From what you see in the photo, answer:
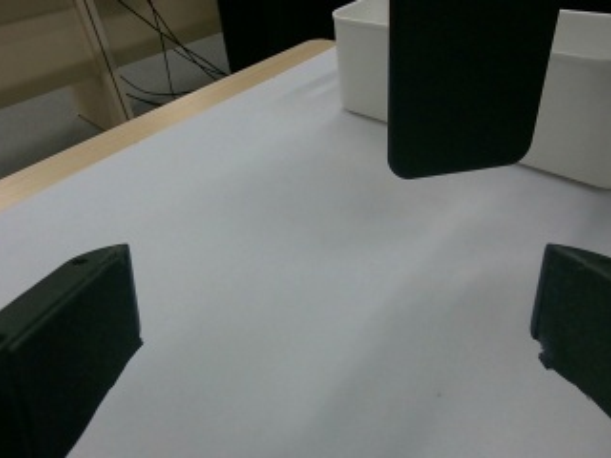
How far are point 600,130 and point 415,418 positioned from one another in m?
0.239

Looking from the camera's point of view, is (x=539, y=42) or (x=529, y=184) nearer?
(x=539, y=42)

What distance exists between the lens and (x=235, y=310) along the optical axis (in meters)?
0.251

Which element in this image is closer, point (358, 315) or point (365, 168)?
point (358, 315)

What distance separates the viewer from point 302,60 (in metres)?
0.602

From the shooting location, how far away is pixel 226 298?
0.259m

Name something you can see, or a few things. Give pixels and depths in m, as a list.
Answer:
- hanging case [466, 86]: 0.201 m

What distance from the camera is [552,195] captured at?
0.320 metres

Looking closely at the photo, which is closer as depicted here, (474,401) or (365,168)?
(474,401)

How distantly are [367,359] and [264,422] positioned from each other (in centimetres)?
6.2

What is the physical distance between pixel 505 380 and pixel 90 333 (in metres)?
0.205

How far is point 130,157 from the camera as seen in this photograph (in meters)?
0.395

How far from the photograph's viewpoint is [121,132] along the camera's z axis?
1.569 feet

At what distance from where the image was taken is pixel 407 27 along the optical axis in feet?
0.606

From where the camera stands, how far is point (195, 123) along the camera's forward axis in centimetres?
44.5

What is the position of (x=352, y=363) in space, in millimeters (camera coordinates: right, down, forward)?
(25, 72, 221)

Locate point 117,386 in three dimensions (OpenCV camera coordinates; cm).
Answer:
(-9.8, 8.2, 21.4)

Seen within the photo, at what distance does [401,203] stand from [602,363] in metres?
0.256
